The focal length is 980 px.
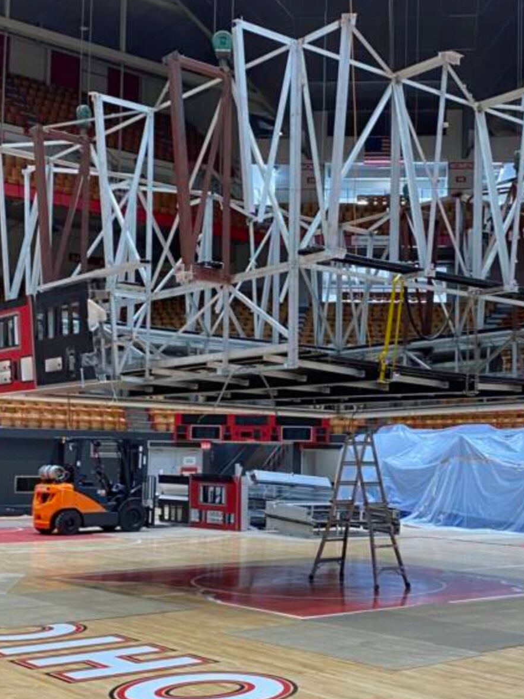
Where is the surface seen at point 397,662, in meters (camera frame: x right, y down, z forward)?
(1.11, 2.58, 7.95)

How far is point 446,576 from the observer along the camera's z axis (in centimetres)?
1418

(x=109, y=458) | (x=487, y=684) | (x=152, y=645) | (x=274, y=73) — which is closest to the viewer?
(x=487, y=684)

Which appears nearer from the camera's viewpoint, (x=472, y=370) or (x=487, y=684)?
(x=487, y=684)

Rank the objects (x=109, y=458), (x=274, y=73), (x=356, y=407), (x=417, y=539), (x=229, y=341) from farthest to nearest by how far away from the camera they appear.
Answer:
1. (x=274, y=73)
2. (x=109, y=458)
3. (x=417, y=539)
4. (x=356, y=407)
5. (x=229, y=341)

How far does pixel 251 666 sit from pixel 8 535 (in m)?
13.6

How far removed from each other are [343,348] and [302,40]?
3912 mm

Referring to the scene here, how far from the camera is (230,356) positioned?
9.62 m

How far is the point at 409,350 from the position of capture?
41.4 ft

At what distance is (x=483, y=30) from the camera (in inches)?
1165

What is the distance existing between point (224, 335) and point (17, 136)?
27338 millimetres

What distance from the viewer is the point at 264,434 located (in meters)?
20.7

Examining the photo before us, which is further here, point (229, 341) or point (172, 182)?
point (172, 182)

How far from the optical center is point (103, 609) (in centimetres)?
1053

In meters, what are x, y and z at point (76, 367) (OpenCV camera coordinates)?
(-1.96, 0.20, 10.60)

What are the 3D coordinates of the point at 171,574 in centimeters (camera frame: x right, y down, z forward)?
(-128, 321, 1400)

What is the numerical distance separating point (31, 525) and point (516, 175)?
51.5 ft

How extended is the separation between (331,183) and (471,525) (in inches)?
687

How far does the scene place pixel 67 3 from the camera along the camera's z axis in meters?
34.9

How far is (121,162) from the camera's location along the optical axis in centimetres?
3598

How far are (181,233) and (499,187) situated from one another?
20.5 ft

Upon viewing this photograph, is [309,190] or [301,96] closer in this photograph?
[301,96]

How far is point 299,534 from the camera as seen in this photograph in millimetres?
21515
